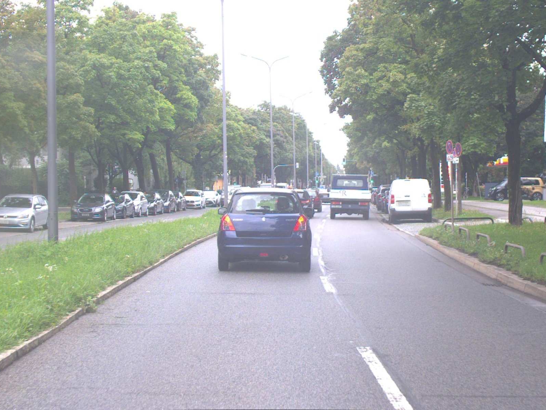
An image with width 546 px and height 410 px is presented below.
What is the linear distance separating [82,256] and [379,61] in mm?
44718

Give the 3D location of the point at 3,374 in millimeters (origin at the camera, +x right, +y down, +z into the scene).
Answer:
(-2080, 1300, 9017)

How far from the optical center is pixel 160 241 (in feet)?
77.2

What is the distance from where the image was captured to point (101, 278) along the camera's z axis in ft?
49.9

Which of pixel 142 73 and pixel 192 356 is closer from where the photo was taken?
pixel 192 356

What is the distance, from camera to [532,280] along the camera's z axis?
18191 mm

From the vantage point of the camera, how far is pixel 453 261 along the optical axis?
2347cm

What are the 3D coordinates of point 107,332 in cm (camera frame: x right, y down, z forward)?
(-169, 128, 1188)

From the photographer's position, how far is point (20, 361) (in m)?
9.77

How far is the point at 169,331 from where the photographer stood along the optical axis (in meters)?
12.0

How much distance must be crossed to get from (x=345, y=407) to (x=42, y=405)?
206 centimetres

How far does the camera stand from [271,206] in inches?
790

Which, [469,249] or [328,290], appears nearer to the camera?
[328,290]

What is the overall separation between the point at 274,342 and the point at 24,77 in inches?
1494

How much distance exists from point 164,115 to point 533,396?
231 feet

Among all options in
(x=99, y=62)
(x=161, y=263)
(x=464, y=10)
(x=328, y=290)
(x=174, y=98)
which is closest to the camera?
(x=328, y=290)

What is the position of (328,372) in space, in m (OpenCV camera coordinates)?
(0.45, 1.35, 9.47)

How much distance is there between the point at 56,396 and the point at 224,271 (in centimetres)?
1174

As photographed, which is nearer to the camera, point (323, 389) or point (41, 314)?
point (323, 389)

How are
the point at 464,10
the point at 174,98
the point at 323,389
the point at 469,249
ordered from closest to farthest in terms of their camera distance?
1. the point at 323,389
2. the point at 469,249
3. the point at 464,10
4. the point at 174,98

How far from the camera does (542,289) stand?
17440mm

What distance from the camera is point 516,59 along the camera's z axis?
3378cm

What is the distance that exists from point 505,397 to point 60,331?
4.98m
